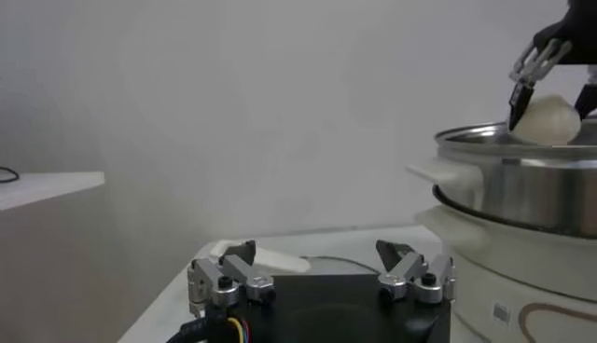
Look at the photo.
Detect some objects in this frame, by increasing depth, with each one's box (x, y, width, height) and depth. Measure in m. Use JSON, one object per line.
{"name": "white plastic handle", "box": [407, 158, 77, 50], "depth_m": 0.289}
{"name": "white plastic handle", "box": [415, 206, 76, 45], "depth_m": 0.298}

